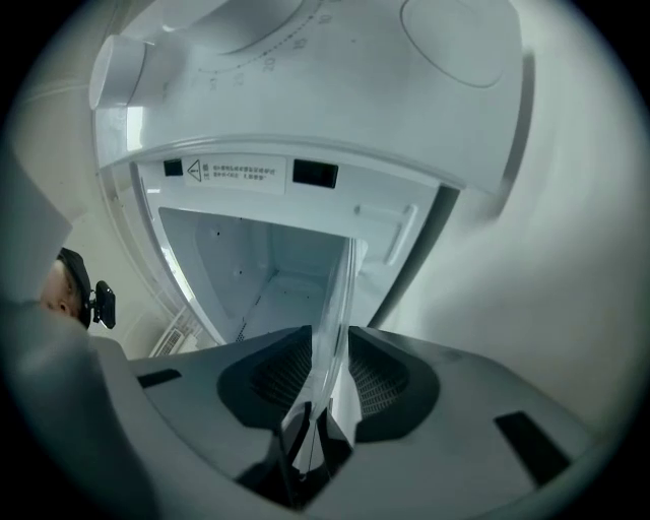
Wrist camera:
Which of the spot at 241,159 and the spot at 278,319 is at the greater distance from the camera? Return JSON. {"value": "spot at 278,319"}
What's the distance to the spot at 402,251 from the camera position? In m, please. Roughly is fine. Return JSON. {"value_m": 0.09}
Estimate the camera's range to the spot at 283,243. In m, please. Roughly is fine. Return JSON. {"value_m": 0.41}
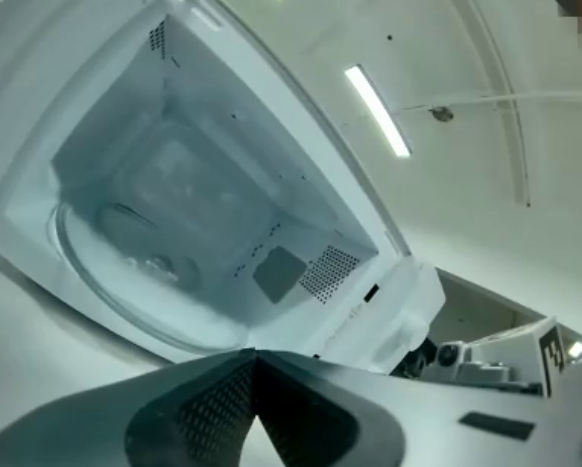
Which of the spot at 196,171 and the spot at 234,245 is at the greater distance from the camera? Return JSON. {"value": "spot at 234,245"}
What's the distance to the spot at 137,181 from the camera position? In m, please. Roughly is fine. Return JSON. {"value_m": 0.33}
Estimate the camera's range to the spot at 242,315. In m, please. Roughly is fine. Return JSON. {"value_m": 0.32}
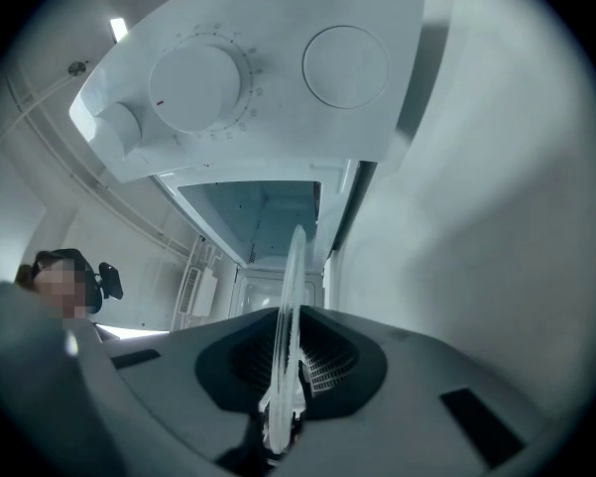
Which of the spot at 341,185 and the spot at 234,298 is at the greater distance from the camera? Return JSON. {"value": "spot at 234,298"}
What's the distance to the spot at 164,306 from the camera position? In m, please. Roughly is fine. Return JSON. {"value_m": 2.13}
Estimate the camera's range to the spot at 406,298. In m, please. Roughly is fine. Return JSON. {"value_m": 0.08}
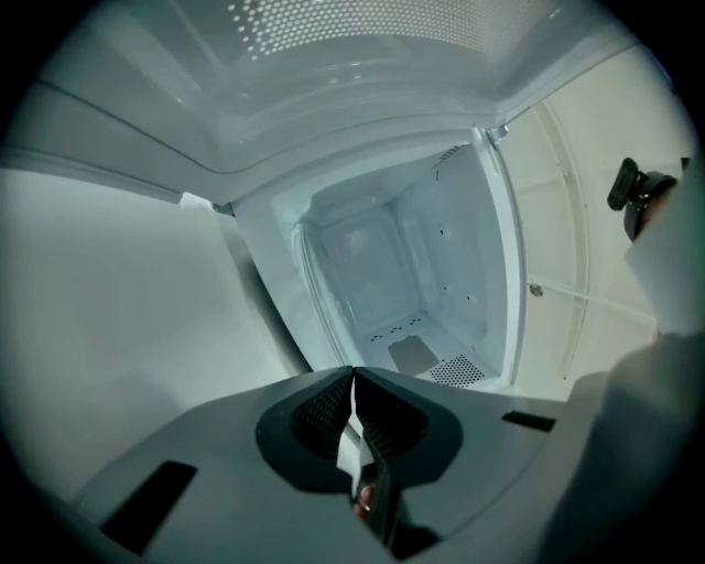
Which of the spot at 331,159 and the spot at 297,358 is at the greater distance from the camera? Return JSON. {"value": "spot at 297,358"}
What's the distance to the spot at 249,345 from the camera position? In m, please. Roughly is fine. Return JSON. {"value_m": 0.10}
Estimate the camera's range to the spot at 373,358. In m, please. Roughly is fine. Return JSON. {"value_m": 0.32}
